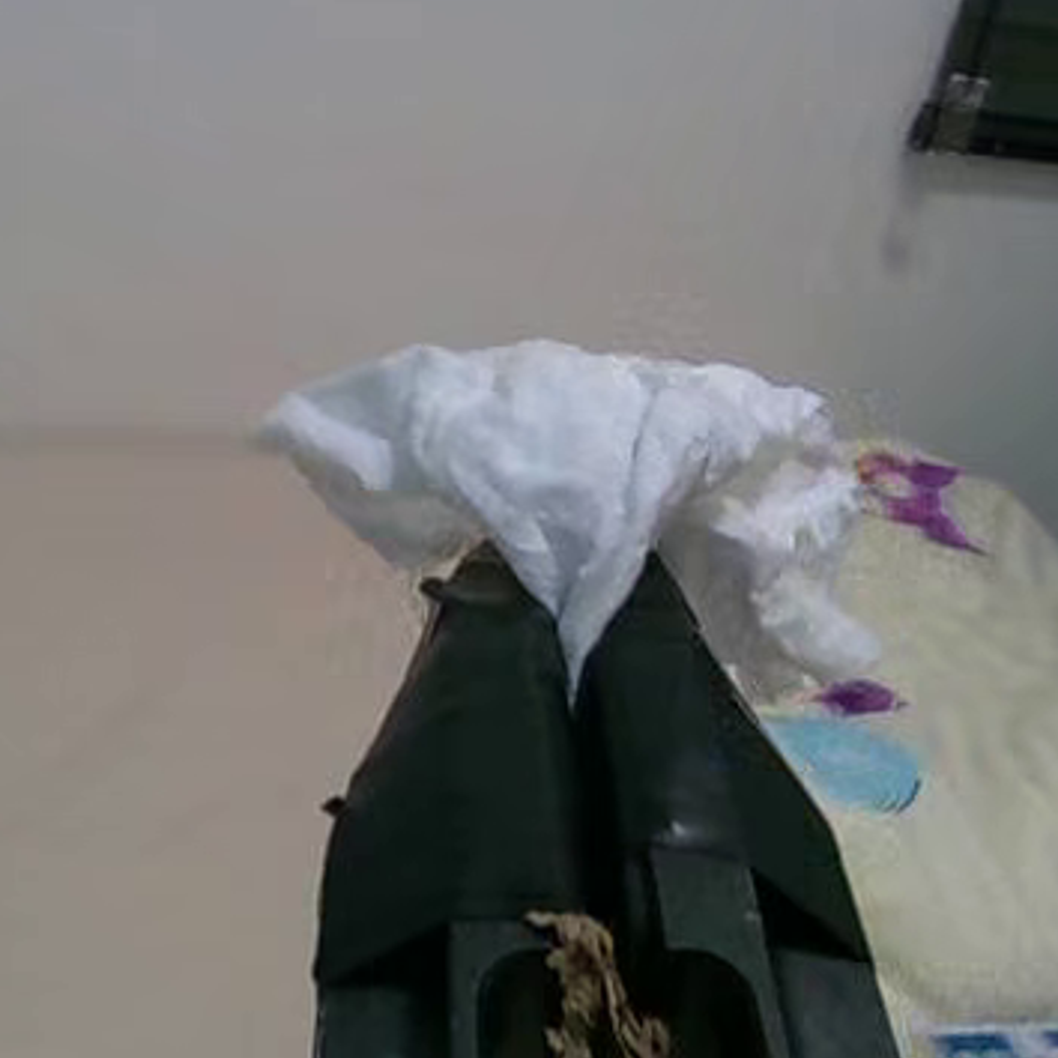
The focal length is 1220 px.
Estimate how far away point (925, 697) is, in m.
0.79
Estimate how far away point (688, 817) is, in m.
0.07
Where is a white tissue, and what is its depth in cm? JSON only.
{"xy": [578, 458], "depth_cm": 9.4}
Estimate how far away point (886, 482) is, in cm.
104.3
